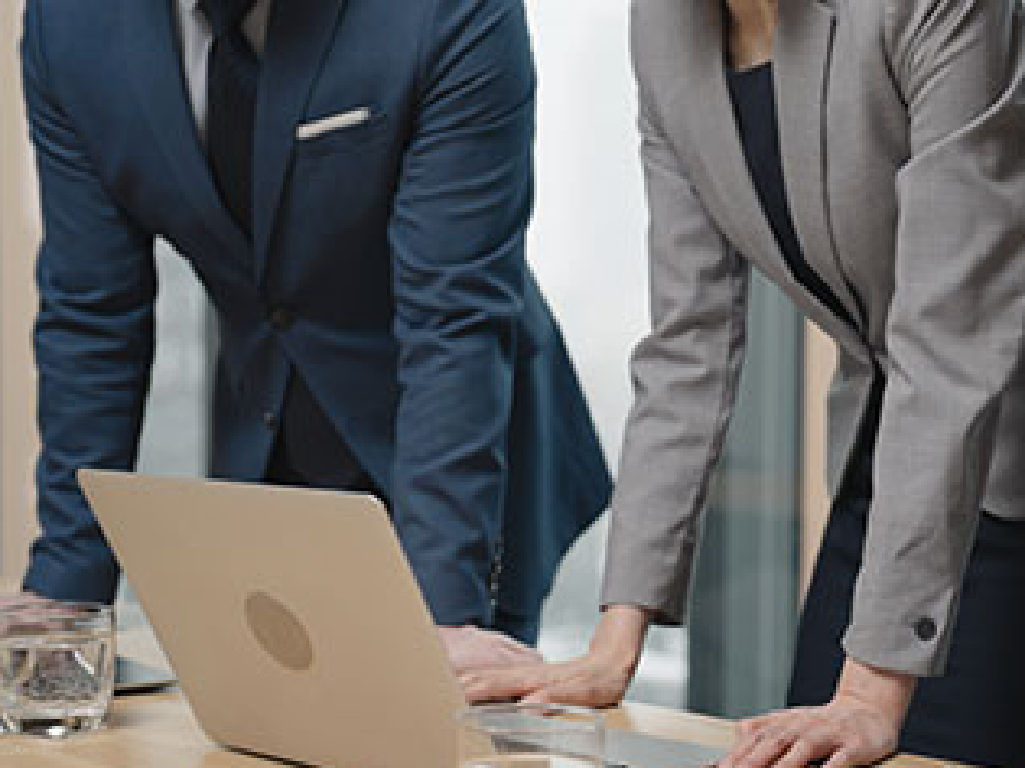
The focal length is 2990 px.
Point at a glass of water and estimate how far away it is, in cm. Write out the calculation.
Position in the image: (53, 668)
Edge pixels: (30, 733), (76, 603)
Size in pixels = √((76 − 30)² + (733 − 603)²) = 138 px
True size ≈ 8.6 cm
Distance = focal length × true size / size in pixels = 2990 × 8.6 / 138 = 186.3 cm
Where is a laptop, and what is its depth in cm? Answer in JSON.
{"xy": [307, 632], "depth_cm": 171.7}
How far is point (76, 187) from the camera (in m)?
2.380
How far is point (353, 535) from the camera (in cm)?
163.7
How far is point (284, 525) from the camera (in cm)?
167.9
